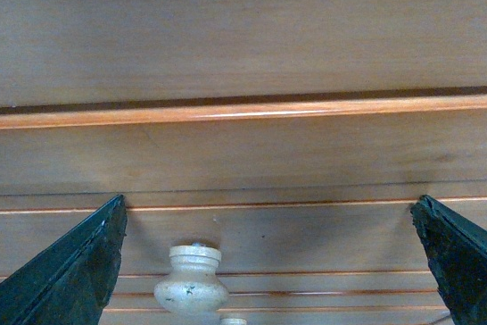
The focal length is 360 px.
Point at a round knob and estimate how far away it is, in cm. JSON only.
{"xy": [191, 283], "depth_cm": 11.2}
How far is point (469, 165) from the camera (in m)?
0.086
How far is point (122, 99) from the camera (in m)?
0.069
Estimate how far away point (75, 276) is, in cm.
7.4
